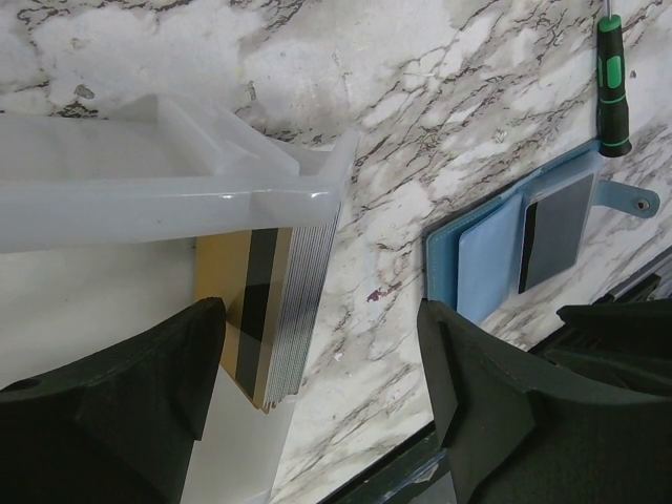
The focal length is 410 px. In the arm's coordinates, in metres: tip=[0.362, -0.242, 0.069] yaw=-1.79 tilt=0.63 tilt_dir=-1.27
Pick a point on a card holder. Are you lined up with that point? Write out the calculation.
Card holder: at (494, 251)
Going straight down, the gripper lands at: (264, 246)
Offset right in the image ≈ 0.145 m
Offset up in the image ≈ -0.043 m
Image right, in the arm's axes = (cos(yaw), sin(yaw)) = (cos(-1.79), sin(-1.79)) = (-0.217, -0.976)
Image up, in the arm's axes = (-sin(yaw), cos(yaw)) = (0.976, -0.217)
Move = offset right × image right + offset up × image up = 0.145 × (-0.217, -0.976) + (-0.043) × (0.976, -0.217) = (-0.073, -0.132) m
Target = tip + move = (0.362, -0.242) + (-0.073, -0.132) = (0.289, -0.374) m
Length of the move = √((-0.073)² + (-0.132)²) = 0.151 m
Lined up (within 0.02 m)? 0.151 ≥ 0.02, so no
